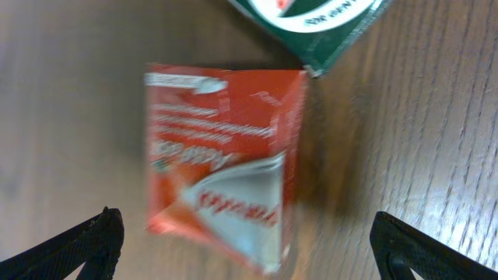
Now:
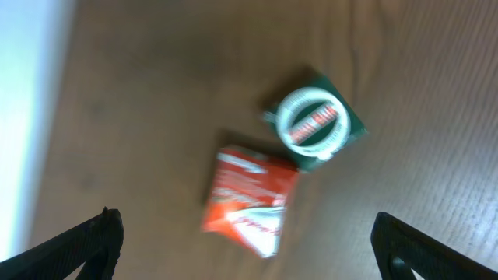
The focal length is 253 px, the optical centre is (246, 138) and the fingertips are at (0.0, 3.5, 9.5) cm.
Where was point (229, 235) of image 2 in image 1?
[196, 235]
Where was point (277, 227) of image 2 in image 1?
[278, 203]
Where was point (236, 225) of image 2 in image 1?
[200, 213]
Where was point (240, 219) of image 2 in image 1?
[205, 200]
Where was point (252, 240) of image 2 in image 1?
[235, 240]
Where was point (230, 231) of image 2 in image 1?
[194, 226]
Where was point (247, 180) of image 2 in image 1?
[198, 114]
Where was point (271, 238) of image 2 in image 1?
[270, 230]
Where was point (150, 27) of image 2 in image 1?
out of view
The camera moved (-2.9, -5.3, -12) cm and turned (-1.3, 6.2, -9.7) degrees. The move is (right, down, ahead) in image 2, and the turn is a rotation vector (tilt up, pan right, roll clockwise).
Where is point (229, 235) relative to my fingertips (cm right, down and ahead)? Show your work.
Same point in image 1: (196, 235)
Lens distortion: small
Corrected for the turn = (196, 235) rotated by (1.3, -6.2, 9.7) degrees = (152, 219)
Shift in x = 152 - 229 = -77 px
Pixels from centre = 152 - 246 = -94 px
Depth = (focal length * move right - pixels from centre * move ahead) / shift = (253 * (-2.9) - (-94) * (-12)) / (-77) = (-733.7 - 1128) / (-77) = -1861.7 / (-77) = 24.2 cm
Right of the camera = (x - centre x) * depth / focal length = (229 - 246) * 24.2 / 253 = -1.6 cm
Down from the camera = (y - centre y) * depth / focal length = (235 - 138) * 24.2 / 253 = 9.3 cm
From the fingertips = (right, down, depth) - fingertips = (-1.6, 9.3, 24.2) - (0.0, 3.5, 9.5) = (-1.6, 5.8, 14.7) cm
Between the fingers? no
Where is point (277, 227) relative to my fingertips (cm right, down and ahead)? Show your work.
Same point in image 1: (278, 203)
Lens distortion: small
Corrected for the turn = (278, 203) rotated by (1.3, -6.2, 9.7) degrees = (240, 199)
Shift in x = 240 - 277 = -37 px
Pixels from centre = 240 - 246 = -6 px
Depth = (focal length * move right - pixels from centre * move ahead) / shift = (253 * (-2.9) - (-6) * (-12)) / (-37) = (-733.7 - 72) / (-37) = -805.7 / (-37) = 21.8 cm
Right of the camera = (x - centre x) * depth / focal length = (277 - 246) * 21.8 / 253 = 2.7 cm
Down from the camera = (y - centre y) * depth / focal length = (227 - 138) * 21.8 / 253 = 7.7 cm
From the fingertips = (right, down, depth) - fingertips = (2.7, 7.7, 21.8) - (0.0, 3.5, 9.5) = (2.7, 4.2, 12.3) cm
Between the fingers? no
